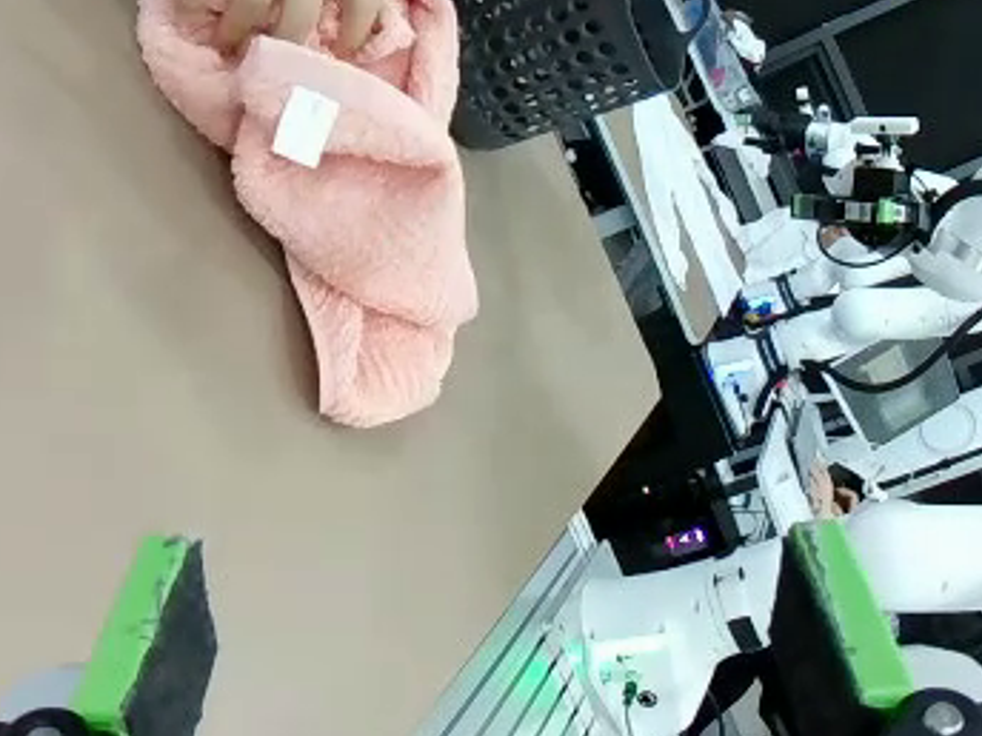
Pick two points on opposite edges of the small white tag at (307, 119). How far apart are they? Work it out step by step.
Real size ~ 3.8 cm
Edge pixels: (292, 161), (317, 94)
Apparent size = sqrt((317 - 292)**2 + (161 - 94)**2) = 72 px
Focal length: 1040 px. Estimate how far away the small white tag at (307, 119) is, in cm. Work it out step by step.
Distance from the camera = focal length * real size / apparent size = 1040 * 3.8 / 72 = 54.9 cm
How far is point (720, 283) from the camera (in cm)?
254.9
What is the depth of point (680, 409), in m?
2.083
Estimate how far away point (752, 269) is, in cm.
321.7
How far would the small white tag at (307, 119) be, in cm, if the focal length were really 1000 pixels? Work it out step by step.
Distance from the camera = focal length * real size / apparent size = 1000 * 3.8 / 72 = 52.8 cm
